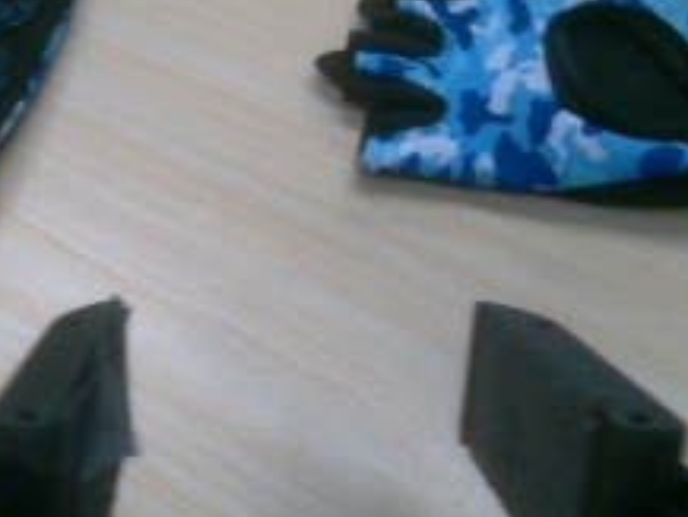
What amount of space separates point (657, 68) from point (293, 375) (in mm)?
118

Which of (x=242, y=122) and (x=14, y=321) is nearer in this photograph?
(x=14, y=321)

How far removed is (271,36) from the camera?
20.3cm

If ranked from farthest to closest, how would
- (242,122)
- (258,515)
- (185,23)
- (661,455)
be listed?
(185,23) > (242,122) > (258,515) > (661,455)

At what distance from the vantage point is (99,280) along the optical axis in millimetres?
154

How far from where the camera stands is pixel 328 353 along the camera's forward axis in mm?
149

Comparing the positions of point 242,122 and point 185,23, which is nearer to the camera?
point 242,122

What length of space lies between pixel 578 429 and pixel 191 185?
0.397ft

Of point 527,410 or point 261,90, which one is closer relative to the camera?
point 527,410

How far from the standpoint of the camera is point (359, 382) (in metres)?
0.15

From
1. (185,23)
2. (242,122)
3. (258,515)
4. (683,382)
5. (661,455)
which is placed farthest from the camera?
(185,23)

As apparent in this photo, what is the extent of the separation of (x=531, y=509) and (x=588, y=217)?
4.17 inches

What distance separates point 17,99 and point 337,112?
84 millimetres

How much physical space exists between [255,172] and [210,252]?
0.03 metres

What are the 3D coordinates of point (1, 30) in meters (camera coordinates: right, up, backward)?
(-0.096, 0.065, -0.186)

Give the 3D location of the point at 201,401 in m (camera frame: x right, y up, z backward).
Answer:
(-0.030, -0.030, -0.140)

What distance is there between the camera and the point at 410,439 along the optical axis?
0.14 metres

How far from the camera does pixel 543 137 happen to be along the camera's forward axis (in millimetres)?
168

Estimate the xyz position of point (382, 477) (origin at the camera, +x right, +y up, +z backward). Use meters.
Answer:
(0.007, -0.043, -0.135)

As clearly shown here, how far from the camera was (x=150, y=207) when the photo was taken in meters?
0.17

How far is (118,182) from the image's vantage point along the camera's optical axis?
0.558ft

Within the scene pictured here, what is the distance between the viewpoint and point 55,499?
0.06 metres

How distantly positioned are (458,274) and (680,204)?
0.06 m
